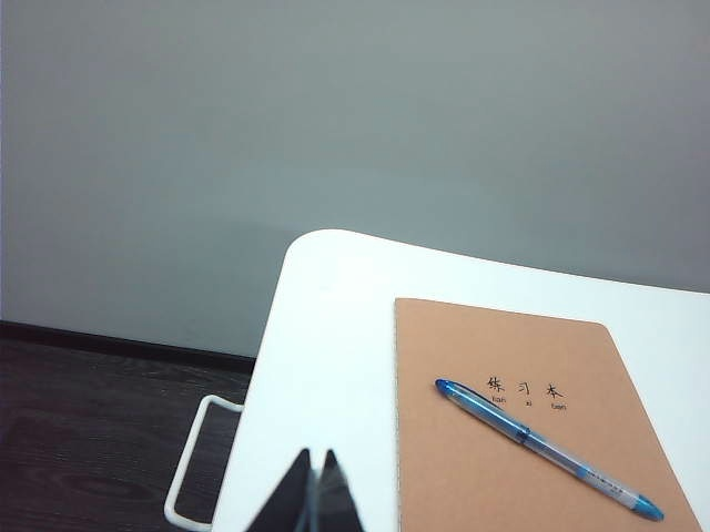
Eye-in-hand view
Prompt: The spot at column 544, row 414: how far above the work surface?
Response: 0 millimetres

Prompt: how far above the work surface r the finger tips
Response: 186 millimetres

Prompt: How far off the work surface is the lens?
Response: 276 millimetres

